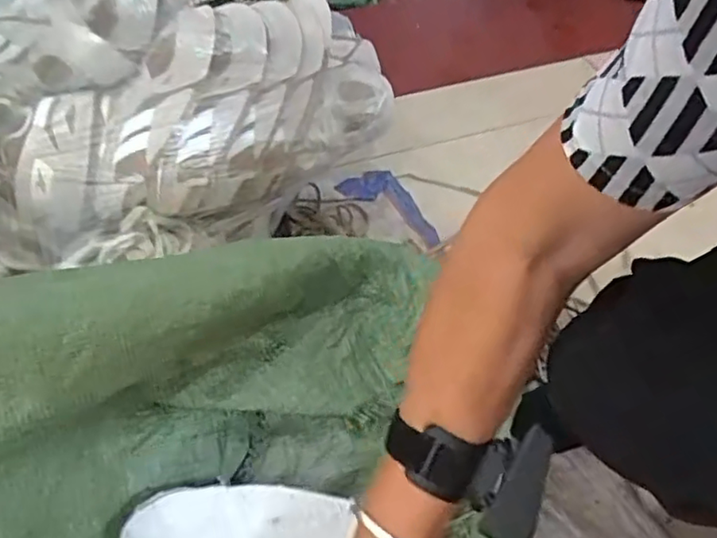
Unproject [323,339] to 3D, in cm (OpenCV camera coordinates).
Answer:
(-3.3, 6.6, 58.3)

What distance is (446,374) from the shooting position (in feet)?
1.121

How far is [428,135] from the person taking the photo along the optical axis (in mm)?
1021

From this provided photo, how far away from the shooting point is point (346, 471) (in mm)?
569

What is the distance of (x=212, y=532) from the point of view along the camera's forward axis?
48.8cm

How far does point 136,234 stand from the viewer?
56.9 centimetres

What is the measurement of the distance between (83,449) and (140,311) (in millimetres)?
159

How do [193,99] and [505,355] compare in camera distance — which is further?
[193,99]

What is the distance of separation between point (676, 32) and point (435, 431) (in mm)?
228

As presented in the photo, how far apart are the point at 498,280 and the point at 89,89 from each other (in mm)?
442

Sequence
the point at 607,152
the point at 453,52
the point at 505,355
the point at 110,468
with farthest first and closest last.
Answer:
the point at 453,52 → the point at 110,468 → the point at 505,355 → the point at 607,152

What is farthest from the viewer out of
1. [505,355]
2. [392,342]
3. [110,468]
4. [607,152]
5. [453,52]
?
[453,52]

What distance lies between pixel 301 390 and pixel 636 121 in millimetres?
374

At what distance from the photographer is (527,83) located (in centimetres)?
112.6

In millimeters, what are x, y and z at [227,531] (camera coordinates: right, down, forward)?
(-103, 204, 487)

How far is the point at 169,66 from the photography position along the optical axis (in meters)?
0.554

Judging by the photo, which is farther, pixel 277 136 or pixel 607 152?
pixel 277 136

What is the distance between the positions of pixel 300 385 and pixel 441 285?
253mm

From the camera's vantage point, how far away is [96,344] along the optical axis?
0.400m

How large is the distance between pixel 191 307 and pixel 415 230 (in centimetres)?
45.1

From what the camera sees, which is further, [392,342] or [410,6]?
[410,6]

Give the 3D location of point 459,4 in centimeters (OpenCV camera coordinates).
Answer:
(24.6, -65.1, 148.4)

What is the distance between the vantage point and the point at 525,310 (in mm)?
331
